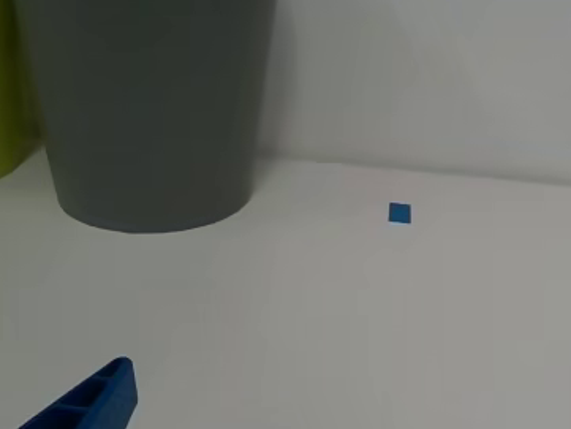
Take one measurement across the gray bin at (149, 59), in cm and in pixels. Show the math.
Actual size ≈ 16.8 cm
Opposite edges: (29, 56), (263, 79)
Apparent size = √((263 - 29)² + (79 - 56)²) = 235 px
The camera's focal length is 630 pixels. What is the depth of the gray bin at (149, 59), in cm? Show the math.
Distance from the camera = focal length · actual size / apparent size = 630 · 16.8 / 235 = 45.0 cm
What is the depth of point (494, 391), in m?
0.338
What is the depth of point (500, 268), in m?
0.464
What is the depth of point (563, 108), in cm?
58.9
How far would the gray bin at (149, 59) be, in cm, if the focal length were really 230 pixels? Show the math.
Distance from the camera = focal length · actual size / apparent size = 230 · 16.8 / 235 = 16.4 cm
